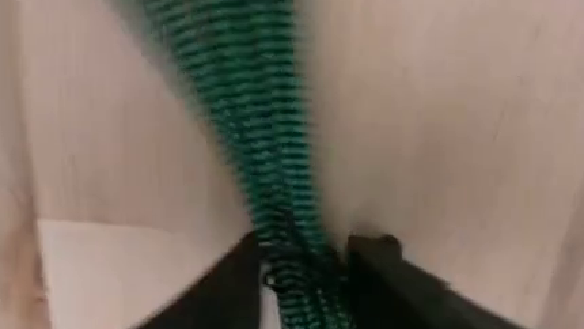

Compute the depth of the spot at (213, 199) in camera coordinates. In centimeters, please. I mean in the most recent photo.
10.3
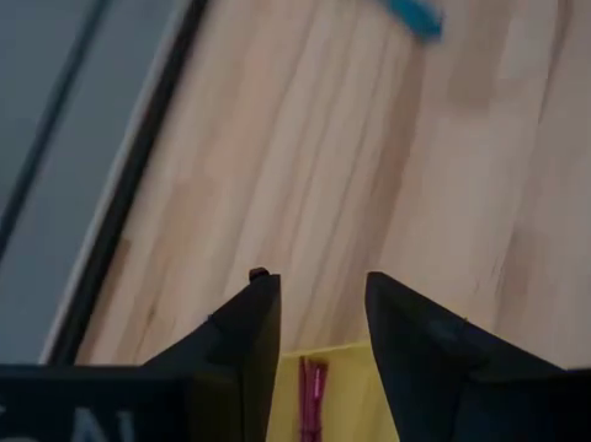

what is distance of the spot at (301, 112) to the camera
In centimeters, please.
44.0
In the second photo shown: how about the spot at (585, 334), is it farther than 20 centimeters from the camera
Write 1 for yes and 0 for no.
1
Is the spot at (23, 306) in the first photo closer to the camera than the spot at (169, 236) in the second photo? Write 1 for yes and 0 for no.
1
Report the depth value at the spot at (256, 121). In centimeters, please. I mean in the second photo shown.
44.7
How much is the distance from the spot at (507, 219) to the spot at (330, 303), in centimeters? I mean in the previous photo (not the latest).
4.6
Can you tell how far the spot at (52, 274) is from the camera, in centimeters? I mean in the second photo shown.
147.3
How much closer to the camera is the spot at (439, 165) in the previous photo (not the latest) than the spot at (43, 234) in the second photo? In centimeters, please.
141.9
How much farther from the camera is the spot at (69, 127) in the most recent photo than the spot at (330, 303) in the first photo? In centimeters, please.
151.5
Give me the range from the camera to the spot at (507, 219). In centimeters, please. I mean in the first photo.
10.6
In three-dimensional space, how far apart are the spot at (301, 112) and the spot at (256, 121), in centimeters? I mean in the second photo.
5.2
